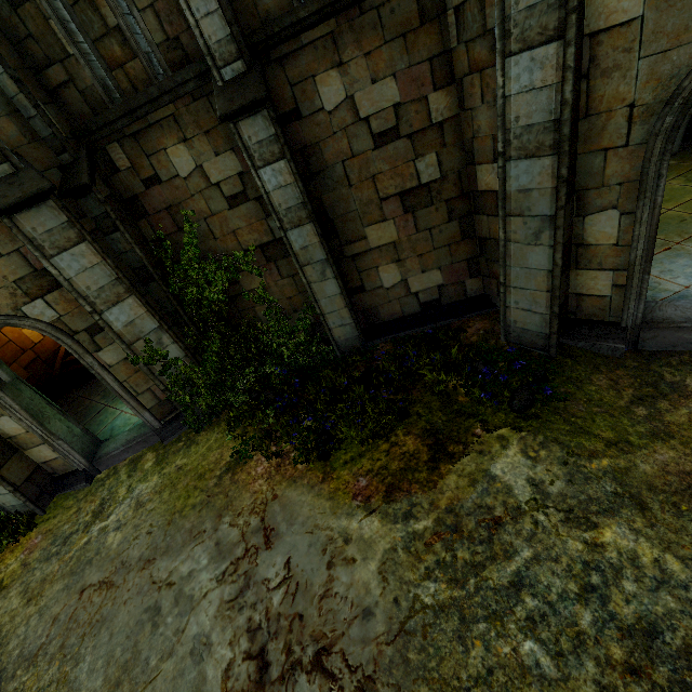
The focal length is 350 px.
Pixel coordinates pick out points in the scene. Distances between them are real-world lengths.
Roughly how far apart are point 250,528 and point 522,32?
25.3ft

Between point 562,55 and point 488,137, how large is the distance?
1.75 m

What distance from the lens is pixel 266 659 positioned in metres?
4.15

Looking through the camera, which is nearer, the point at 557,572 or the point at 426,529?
the point at 557,572

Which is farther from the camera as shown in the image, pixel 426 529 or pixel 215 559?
pixel 215 559

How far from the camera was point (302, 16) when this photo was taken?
524 cm

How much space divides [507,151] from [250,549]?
6.96 m

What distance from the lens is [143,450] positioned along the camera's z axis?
8.44 meters

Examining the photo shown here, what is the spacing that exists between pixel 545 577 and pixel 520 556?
0.96ft

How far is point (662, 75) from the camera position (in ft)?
12.9

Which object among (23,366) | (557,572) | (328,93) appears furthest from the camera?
(23,366)

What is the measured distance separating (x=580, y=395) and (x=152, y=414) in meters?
8.70

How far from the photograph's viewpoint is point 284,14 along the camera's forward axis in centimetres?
523

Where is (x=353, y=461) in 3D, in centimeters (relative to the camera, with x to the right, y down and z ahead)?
(12, 194, 583)

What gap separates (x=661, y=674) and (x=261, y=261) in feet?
26.4

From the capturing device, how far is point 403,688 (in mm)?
3529

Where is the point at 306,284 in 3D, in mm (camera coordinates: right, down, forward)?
(-826, -1279, 7242)

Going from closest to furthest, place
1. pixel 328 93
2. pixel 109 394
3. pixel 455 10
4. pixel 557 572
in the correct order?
1. pixel 557 572
2. pixel 455 10
3. pixel 328 93
4. pixel 109 394

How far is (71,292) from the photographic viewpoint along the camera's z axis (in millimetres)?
6301

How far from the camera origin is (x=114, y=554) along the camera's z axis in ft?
20.4

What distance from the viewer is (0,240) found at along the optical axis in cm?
607

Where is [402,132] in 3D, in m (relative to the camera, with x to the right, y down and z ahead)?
(1.00, -3.77, 6.11)

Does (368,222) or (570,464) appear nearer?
(570,464)
